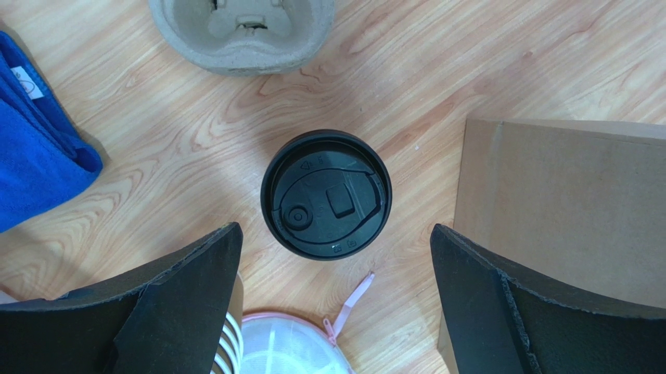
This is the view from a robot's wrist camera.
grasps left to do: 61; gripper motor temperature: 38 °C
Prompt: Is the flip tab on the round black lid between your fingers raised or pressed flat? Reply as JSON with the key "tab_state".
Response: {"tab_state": "pressed flat"}

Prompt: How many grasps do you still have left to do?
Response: 61 grasps

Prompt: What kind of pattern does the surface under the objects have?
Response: Light wood grain

Prompt: Figure out the distance from the fingertips to the blue cloth near 35,148. Report lengths in centimeters.
Response: 25.6

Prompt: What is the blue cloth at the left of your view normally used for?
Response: Wiping or drying things

